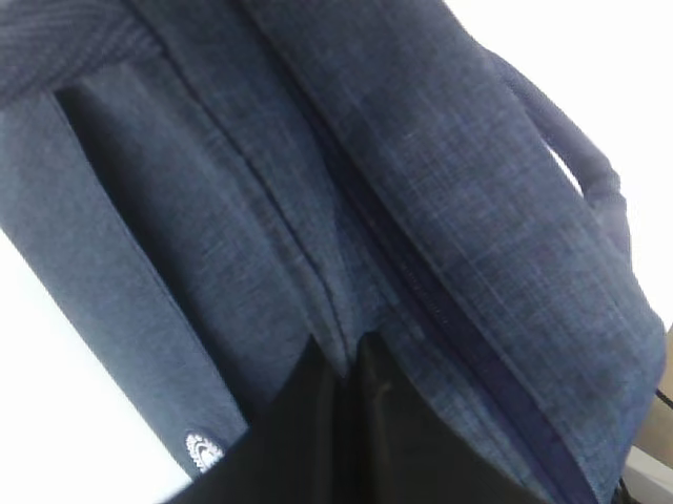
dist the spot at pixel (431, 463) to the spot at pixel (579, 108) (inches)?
about 13.4 in
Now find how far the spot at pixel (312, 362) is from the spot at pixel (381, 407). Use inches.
about 0.8 in
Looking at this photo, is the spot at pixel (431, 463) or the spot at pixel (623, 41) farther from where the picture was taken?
the spot at pixel (623, 41)
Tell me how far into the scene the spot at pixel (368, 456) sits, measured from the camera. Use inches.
about 3.0 in
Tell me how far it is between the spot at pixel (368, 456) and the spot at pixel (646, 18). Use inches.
about 16.4 in
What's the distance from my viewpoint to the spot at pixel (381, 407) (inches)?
about 3.3 in
